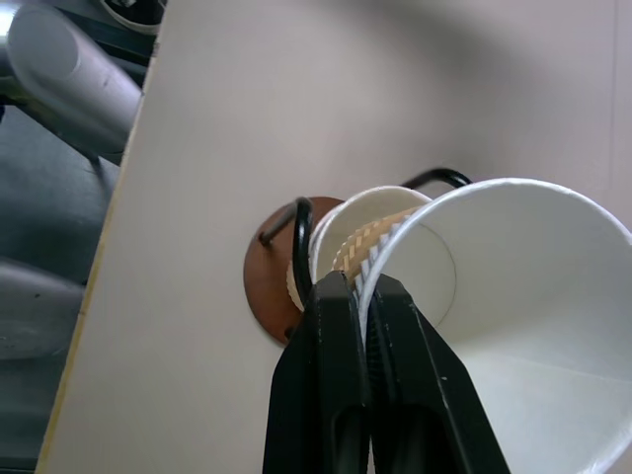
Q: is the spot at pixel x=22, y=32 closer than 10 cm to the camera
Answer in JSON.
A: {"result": false}
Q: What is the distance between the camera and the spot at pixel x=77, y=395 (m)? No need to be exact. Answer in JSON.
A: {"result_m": 0.22}
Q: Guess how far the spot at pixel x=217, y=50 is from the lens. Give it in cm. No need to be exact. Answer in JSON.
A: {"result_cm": 27}
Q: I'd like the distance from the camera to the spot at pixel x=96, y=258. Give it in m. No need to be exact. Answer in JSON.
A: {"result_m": 0.24}
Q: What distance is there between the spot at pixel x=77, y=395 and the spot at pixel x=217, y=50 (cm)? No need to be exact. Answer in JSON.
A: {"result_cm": 24}
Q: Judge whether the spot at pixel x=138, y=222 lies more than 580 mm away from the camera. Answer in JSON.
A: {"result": false}
